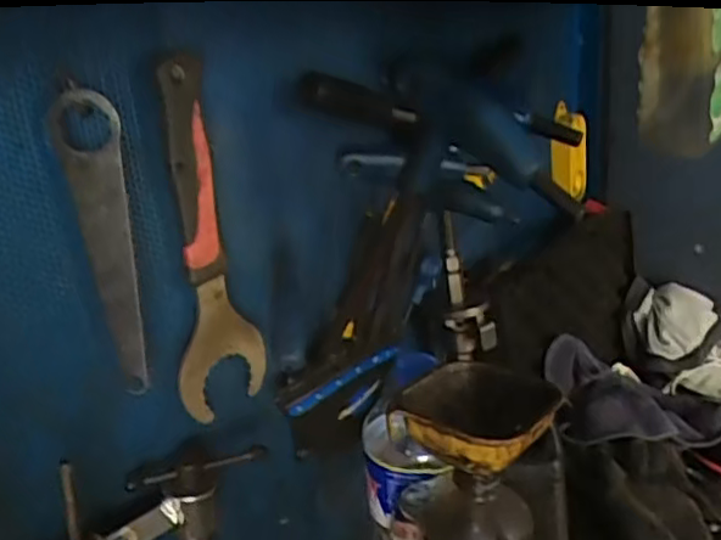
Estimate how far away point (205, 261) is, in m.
0.491
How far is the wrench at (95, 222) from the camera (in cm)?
43.9
